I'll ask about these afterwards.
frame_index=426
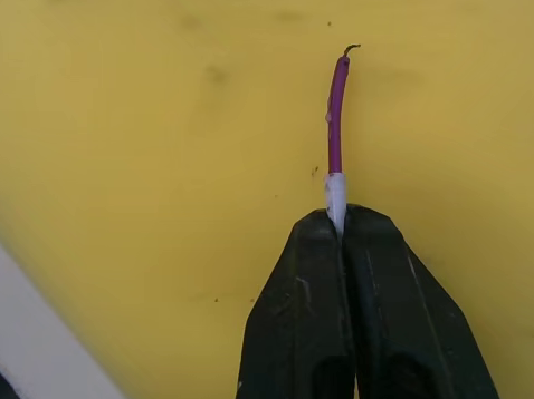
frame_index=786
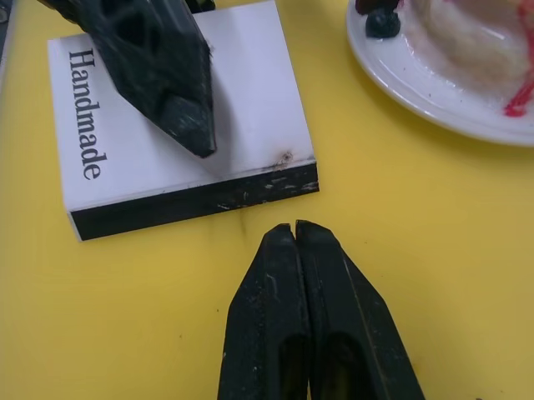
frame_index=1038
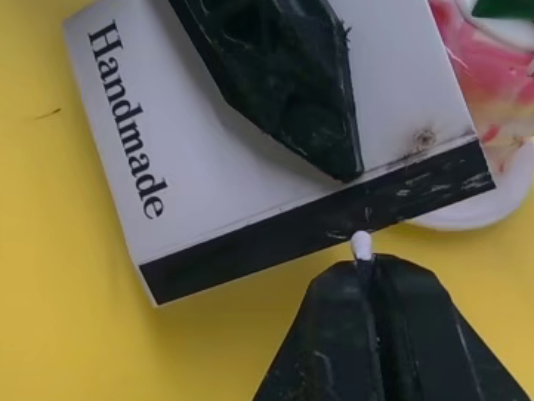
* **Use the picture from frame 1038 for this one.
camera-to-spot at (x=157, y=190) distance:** 14.5 cm
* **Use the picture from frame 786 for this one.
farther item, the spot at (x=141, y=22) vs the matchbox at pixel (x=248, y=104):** the matchbox at pixel (x=248, y=104)
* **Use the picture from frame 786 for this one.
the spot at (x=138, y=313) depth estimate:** 10.6 cm
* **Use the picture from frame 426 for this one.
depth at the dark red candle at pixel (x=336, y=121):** 11.0 cm
